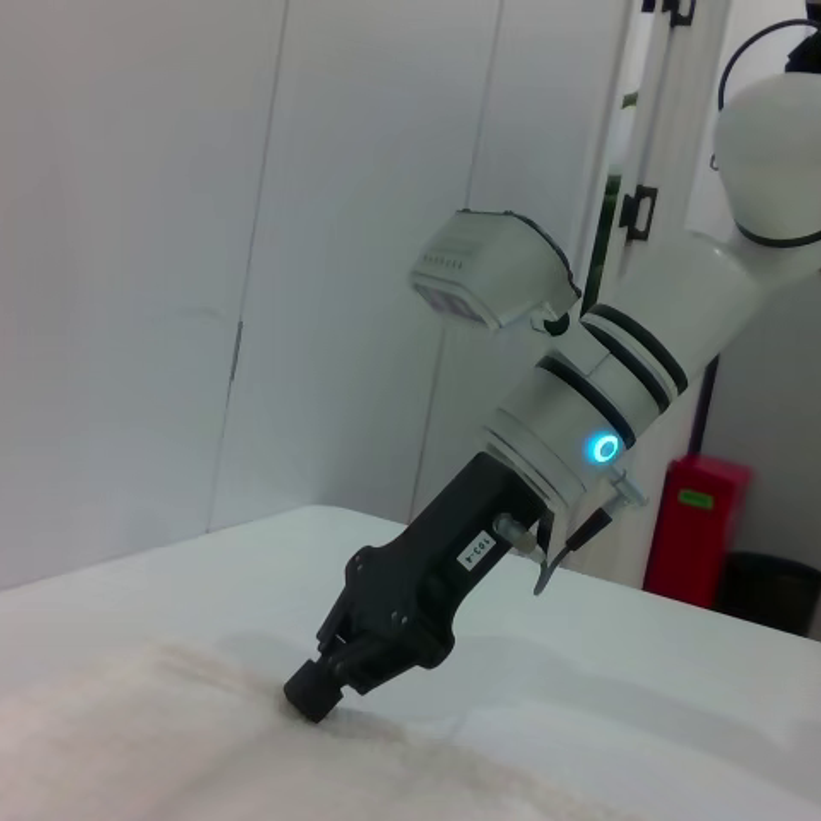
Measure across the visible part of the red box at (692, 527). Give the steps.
Actual size ~ 20.2 cm
Endpoints: (657, 517), (729, 538)
Size in pixels = sqrt((729 - 657)**2 + (538 - 517)**2) = 75 px
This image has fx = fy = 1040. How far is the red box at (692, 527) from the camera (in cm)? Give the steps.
Depth = focal length * actual size / size in pixels = 1040 * 20.2 / 75 = 280.1 cm
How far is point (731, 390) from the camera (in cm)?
318.7
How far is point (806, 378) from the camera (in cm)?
307.0
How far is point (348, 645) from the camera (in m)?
0.451
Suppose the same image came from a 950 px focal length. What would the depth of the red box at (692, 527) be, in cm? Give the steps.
Depth = focal length * actual size / size in pixels = 950 * 20.2 / 75 = 255.9 cm
